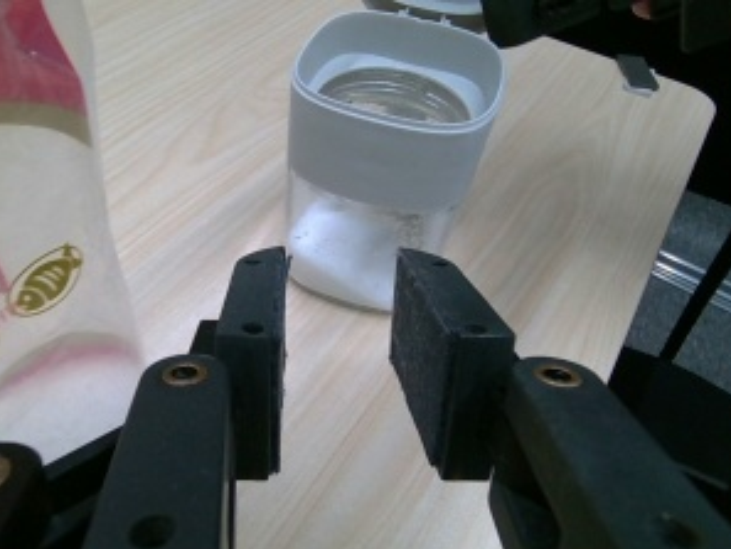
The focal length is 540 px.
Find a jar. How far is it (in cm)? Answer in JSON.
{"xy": [387, 136], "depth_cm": 17.9}
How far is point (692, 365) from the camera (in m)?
1.000
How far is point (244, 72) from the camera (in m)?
0.378
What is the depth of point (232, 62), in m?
0.385
